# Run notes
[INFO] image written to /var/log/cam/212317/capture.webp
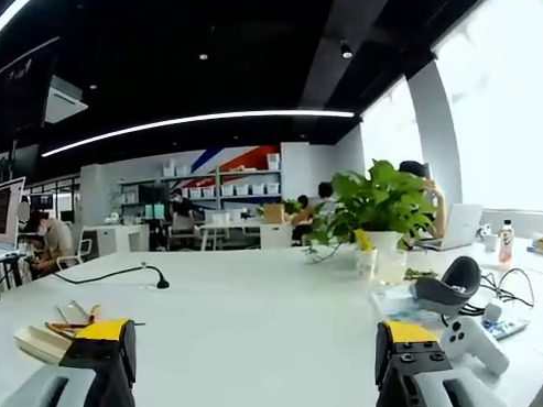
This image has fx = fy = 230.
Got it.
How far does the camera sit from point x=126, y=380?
6.0 cm.
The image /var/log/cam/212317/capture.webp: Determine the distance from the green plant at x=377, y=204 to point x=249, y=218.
268.3 cm.
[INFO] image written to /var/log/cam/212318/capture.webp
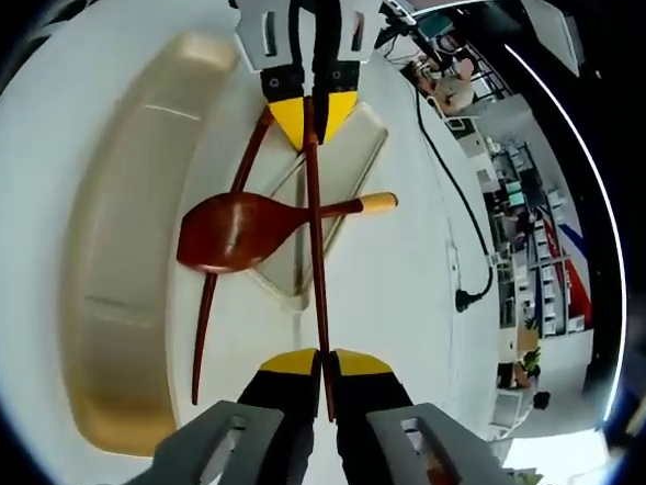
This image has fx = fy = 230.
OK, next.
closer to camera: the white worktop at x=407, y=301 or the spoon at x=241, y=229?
The spoon.
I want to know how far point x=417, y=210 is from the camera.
27.1 cm.
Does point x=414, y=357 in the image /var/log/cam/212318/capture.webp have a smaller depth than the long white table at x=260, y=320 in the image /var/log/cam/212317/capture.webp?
Yep.
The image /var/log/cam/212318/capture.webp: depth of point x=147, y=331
7.7 cm.
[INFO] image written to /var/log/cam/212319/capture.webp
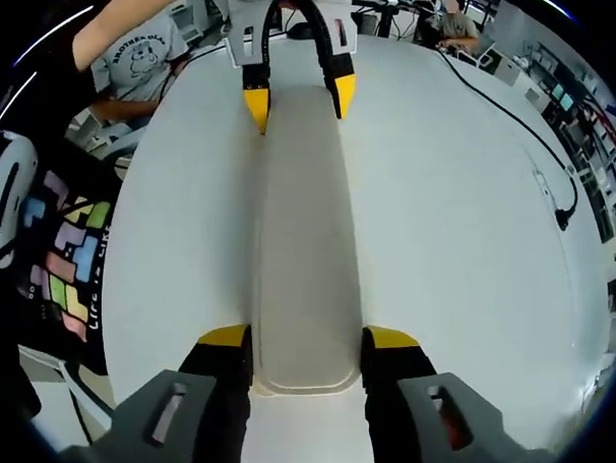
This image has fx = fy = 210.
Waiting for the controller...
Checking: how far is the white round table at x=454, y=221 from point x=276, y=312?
15.6 cm.
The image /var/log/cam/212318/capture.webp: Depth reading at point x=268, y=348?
11.6 cm.
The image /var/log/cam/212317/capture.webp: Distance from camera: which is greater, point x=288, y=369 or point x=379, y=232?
Point x=379, y=232.
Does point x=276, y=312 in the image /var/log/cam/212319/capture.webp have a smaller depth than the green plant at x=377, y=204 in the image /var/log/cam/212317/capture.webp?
Yep.
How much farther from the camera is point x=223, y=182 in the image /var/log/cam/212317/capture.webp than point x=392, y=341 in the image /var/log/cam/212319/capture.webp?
505.5 cm.
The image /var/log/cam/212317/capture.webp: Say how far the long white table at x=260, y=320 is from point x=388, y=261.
37.0 cm.
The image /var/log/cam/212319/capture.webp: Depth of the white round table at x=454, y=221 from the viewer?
15.0 cm.
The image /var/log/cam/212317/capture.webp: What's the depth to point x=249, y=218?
325.4 cm.
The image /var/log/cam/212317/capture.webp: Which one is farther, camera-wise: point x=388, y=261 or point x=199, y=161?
Point x=199, y=161.
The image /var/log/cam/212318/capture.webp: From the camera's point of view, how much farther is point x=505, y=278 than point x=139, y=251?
265.9 cm.
